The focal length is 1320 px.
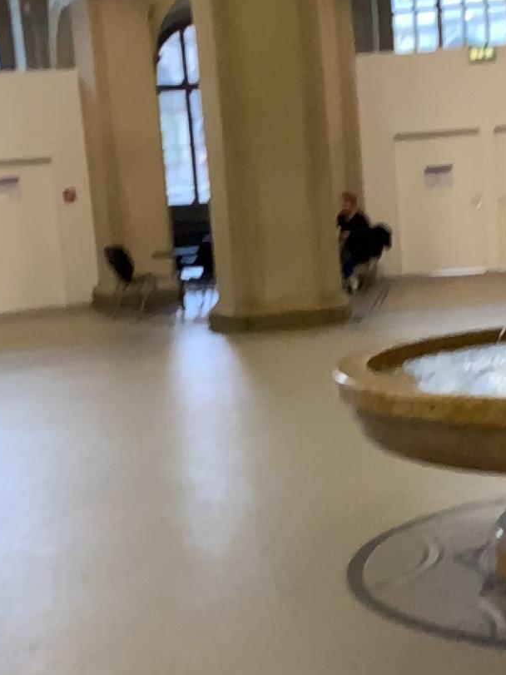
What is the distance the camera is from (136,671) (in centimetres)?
414

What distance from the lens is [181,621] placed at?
459 cm

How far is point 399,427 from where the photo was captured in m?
4.27

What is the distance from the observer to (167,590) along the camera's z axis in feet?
16.2
